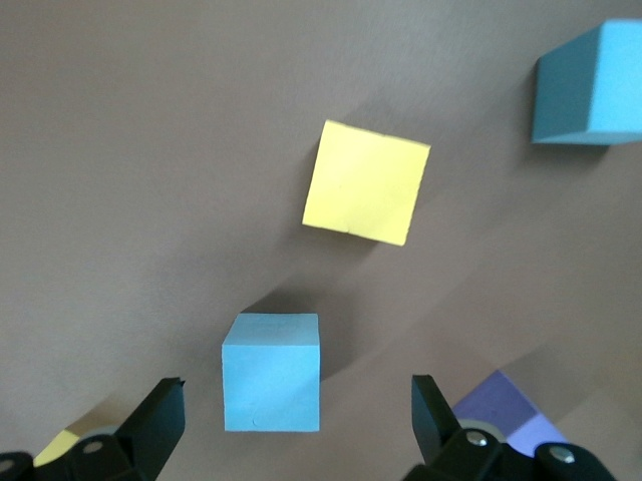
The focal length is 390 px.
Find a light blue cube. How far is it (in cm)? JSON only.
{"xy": [271, 350], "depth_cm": 23.8}
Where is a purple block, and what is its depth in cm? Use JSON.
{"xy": [496, 403], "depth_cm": 28.6}
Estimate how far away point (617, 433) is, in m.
0.322
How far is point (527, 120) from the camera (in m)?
0.280
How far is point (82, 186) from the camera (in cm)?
27.9
